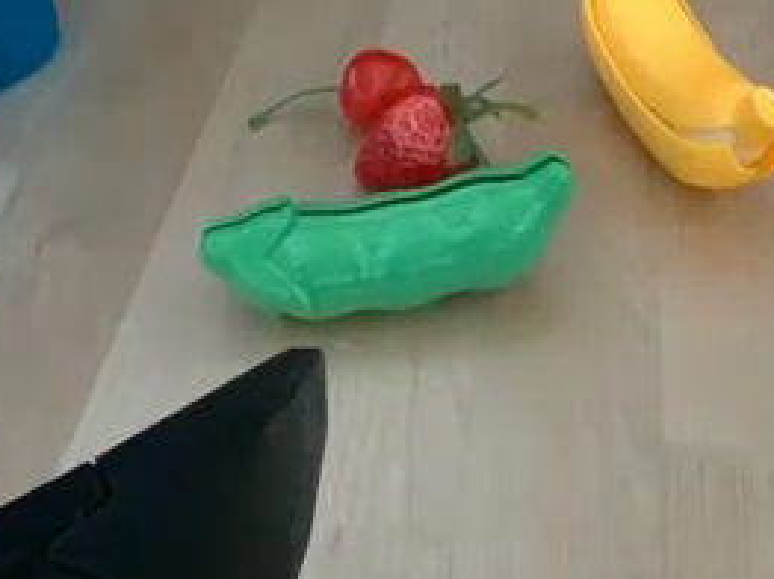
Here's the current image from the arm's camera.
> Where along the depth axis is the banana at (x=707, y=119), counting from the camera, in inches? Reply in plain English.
The depth of the banana at (x=707, y=119) is 9.9in.
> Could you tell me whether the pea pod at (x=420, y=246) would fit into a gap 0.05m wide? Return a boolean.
true
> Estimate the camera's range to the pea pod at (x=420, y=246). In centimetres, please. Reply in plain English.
The range from the camera to the pea pod at (x=420, y=246) is 23.0cm.
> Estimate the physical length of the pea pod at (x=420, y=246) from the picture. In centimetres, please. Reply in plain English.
Measured end to end, the pea pod at (x=420, y=246) is approximately 8.3cm.
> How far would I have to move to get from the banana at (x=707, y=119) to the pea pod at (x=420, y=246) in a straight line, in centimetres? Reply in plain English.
The vector from the banana at (x=707, y=119) to the pea pod at (x=420, y=246) has a length of 8.4cm.
